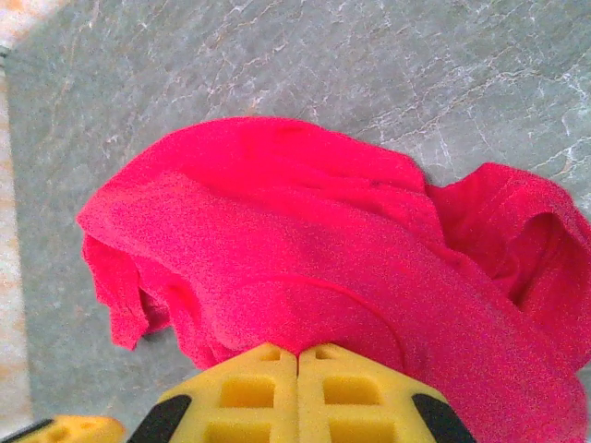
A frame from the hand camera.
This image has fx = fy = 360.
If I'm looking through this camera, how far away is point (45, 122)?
roughly 53.7 cm
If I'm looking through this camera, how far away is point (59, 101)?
roughly 51.5 cm
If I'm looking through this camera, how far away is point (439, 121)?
roughly 24.7 cm
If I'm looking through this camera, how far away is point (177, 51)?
roughly 38.3 cm
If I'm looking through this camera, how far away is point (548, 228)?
roughly 19.4 cm
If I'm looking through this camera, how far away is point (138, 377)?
roughly 42.7 cm
